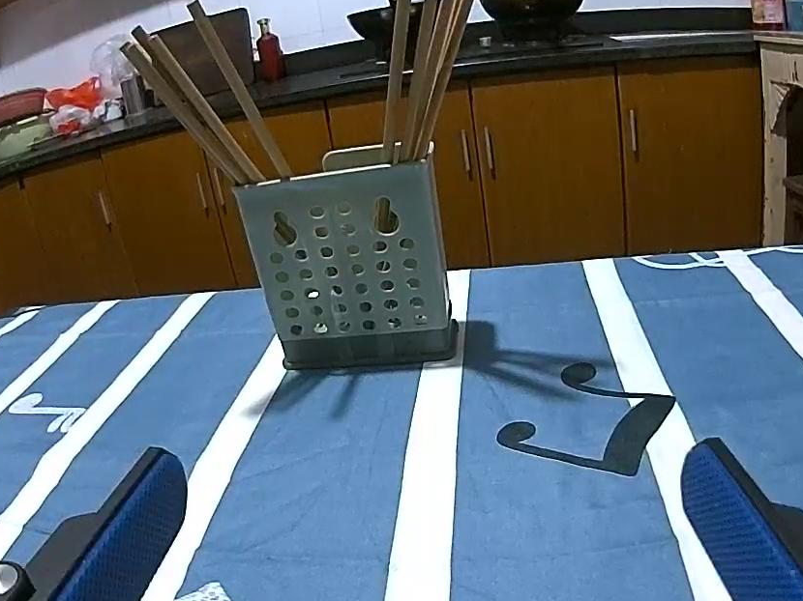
Q: Does the perforated grey metal utensil holder seen at [352, 293] measure wider than 60 mm?
a. Yes
b. No
A: a. Yes
Q: How do I get the perforated grey metal utensil holder seen at [352, 293] to the location of the thin wooden stick seen at [396, 62]? Answer in camera directions: left/right, up/down, forward/back.
a. left 35 mm, down 130 mm and back 88 mm
b. right 35 mm, up 130 mm and back 88 mm
c. right 35 mm, down 130 mm and back 88 mm
d. left 35 mm, up 130 mm and back 88 mm
A: b. right 35 mm, up 130 mm and back 88 mm
